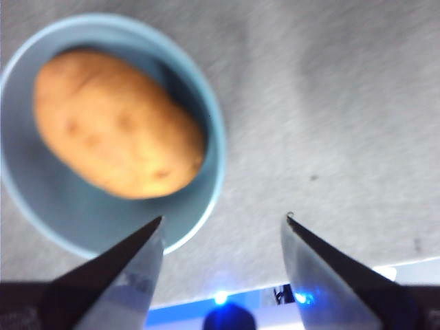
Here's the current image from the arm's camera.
gripper opening for the potato at column 117, row 123 - 0.063 meters.
